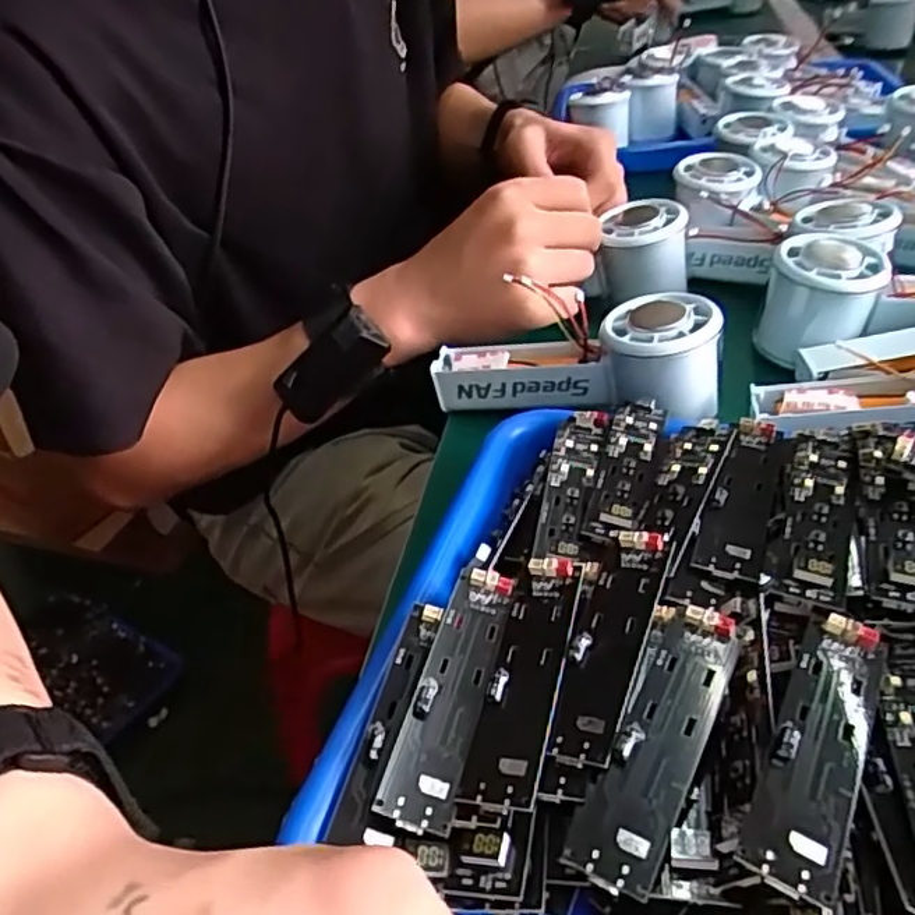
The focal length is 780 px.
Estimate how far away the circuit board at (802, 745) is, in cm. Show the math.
Edge pixels: (843, 615), (785, 894)
True size ≈ 8.0 cm
Size in pixels = √((843 − 785)² + (894 − 615)²) = 285 px
Distance from the camera = focal length × true size / size in pixels = 780 × 8.0 / 285 = 21.9 cm
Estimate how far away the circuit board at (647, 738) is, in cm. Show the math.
Edge pixels: (705, 609), (600, 887)
True size ≈ 8.9 cm
Size in pixels = √((705 − 600)² + (887 − 609)²) = 297 px
Distance from the camera = focal length × true size / size in pixels = 780 × 8.9 / 297 = 23.4 cm
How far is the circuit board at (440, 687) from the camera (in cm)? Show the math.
Edge pixels: (479, 567), (406, 831)
True size ≈ 9.0 cm
Size in pixels = √((479 − 406)² + (831 − 567)²) = 274 px
Distance from the camera = focal length × true size / size in pixels = 780 × 9.0 / 274 = 25.6 cm
